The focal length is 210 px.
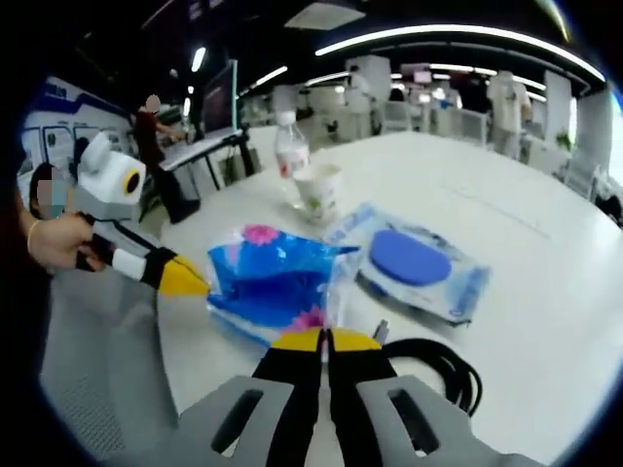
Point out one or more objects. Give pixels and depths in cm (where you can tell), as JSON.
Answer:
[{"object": "paper cup", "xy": [316, 190], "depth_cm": 28.5}, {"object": "tissue pack", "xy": [271, 280], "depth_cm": 15.3}, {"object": "water bottle", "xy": [290, 154]}, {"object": "person", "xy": [148, 126]}, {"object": "black cable", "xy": [440, 364]}, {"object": "table", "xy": [545, 243]}]

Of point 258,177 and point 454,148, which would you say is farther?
point 454,148

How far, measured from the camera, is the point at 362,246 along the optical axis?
0.265 m

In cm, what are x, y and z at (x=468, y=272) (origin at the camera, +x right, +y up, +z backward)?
(16.9, -4.2, -19.3)

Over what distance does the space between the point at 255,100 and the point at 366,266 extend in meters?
5.444

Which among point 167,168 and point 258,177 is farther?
point 258,177

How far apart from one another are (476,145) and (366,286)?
7.317ft

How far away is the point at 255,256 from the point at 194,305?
150mm

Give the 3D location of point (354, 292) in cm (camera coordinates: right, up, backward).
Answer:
(3.6, -6.0, -21.8)

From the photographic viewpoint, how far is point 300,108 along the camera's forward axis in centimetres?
424.3

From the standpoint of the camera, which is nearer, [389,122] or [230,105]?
[230,105]

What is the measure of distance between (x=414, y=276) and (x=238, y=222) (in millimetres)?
323

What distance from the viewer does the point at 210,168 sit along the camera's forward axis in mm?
1370

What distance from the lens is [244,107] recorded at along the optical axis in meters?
4.148

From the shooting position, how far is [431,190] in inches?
15.05

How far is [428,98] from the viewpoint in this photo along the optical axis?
246.2 cm

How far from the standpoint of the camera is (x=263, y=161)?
6.217ft

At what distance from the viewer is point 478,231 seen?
0.262 m
